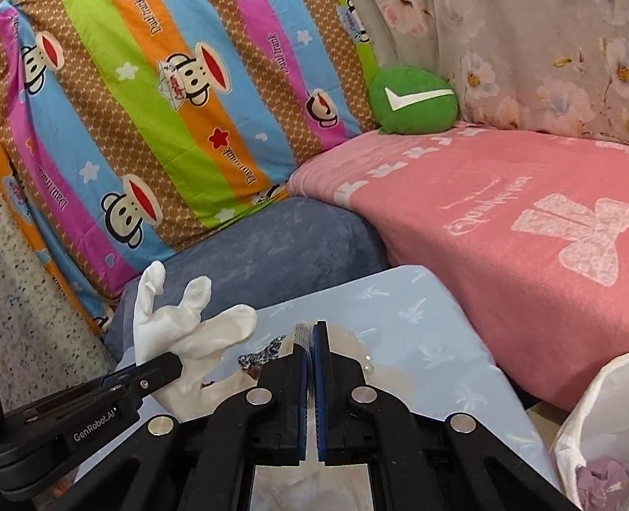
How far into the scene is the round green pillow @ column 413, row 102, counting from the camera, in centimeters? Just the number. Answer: 106
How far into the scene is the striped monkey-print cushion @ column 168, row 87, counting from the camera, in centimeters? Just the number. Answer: 76
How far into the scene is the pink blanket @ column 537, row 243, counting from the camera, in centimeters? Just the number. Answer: 40
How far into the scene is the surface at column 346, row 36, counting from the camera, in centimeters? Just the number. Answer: 99
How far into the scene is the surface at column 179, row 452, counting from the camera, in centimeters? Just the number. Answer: 6
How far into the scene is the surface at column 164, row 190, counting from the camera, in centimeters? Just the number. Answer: 89
